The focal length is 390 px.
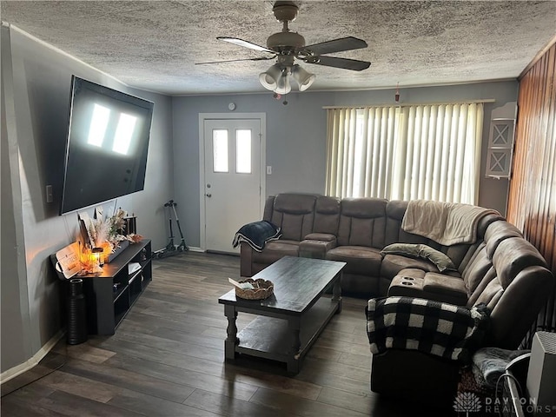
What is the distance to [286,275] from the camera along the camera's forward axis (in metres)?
3.44

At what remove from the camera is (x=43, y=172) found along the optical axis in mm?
2984

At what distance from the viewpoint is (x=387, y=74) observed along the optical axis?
13.2ft

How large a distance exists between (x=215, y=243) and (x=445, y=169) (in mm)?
3412

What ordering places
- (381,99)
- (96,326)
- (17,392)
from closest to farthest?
(17,392) < (96,326) < (381,99)

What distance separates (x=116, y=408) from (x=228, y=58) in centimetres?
277

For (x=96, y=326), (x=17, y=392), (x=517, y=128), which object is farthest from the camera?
(x=517, y=128)

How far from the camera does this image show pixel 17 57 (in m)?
2.66

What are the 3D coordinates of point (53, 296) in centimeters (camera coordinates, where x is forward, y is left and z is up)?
(314, 182, -71)

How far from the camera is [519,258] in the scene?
233cm

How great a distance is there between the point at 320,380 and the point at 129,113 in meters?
2.98

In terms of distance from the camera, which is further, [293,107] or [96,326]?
[293,107]

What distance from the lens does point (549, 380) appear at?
156 centimetres

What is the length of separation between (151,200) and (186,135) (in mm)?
1161

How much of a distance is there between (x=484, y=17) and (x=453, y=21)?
17 cm

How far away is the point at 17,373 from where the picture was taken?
8.71 ft

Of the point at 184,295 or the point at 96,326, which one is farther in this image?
the point at 184,295

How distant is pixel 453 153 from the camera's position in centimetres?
464

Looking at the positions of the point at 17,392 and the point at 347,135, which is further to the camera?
the point at 347,135

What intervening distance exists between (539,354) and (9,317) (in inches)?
121

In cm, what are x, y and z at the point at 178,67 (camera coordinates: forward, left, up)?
(376, 96, 137)

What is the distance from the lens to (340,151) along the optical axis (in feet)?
17.0

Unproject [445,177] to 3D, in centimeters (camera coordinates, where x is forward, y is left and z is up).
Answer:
(472, -203, 37)
